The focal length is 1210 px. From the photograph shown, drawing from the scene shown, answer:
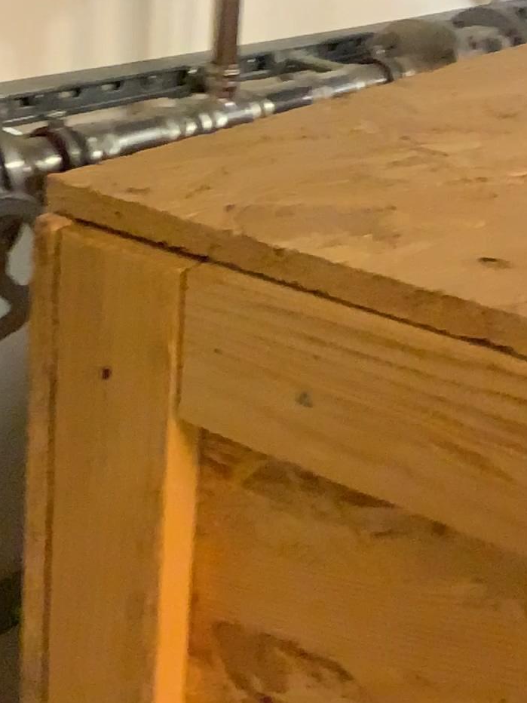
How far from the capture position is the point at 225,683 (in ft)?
1.66

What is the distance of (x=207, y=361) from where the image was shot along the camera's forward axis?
0.43 m

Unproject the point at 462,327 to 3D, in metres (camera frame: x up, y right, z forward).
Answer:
(0.01, 0.06, 0.38)

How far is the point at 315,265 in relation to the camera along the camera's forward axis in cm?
41

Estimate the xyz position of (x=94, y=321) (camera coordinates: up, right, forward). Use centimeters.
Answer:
(1, -6, 46)

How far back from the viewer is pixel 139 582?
488 mm

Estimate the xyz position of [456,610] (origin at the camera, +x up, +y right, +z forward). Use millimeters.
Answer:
(-88, 66, 435)

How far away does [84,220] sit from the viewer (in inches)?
17.8

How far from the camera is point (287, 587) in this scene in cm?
47

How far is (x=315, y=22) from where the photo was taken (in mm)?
1817

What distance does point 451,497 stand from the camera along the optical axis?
0.40 metres

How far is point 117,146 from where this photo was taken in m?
1.28
